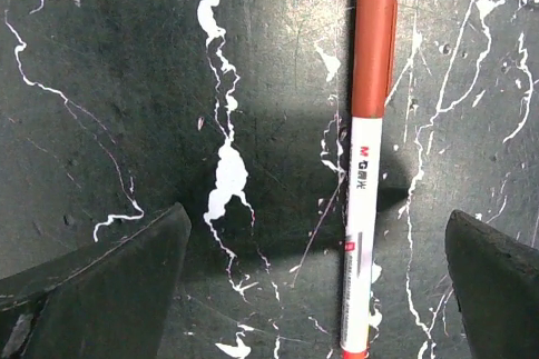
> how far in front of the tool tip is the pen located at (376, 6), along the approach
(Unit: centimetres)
roughly 4.0 centimetres
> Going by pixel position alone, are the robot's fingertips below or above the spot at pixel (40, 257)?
above
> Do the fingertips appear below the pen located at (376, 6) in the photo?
yes
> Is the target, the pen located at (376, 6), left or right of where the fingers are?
right
